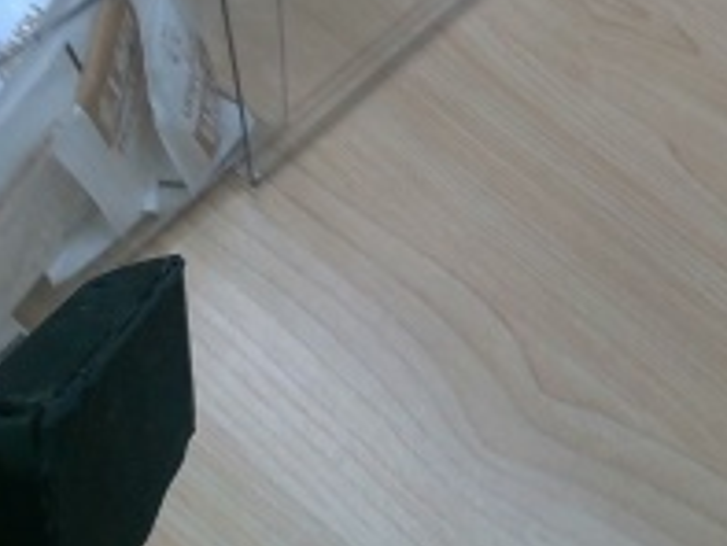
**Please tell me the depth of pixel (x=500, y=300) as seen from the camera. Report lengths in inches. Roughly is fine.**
10 in

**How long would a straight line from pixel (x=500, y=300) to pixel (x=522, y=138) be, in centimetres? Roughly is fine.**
7 cm

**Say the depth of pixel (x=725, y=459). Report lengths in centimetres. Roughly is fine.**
23 cm

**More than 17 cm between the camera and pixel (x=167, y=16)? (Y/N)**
Y

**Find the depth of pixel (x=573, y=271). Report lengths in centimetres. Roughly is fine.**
26 cm

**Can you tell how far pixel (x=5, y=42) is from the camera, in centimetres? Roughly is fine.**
23 cm

